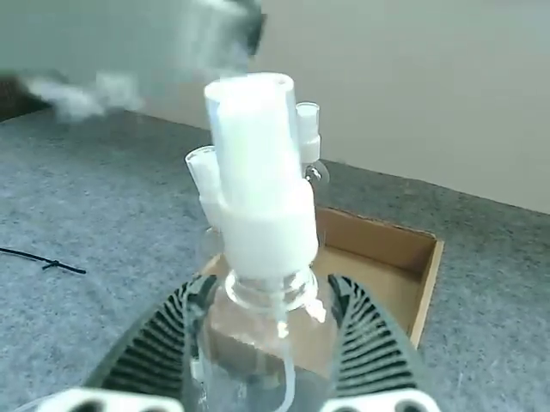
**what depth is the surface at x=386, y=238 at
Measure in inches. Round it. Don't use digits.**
thirteen inches

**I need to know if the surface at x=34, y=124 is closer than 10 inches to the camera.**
nope

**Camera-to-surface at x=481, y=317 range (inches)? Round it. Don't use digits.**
twelve inches

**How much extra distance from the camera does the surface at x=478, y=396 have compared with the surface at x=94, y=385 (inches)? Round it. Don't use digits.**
seven inches

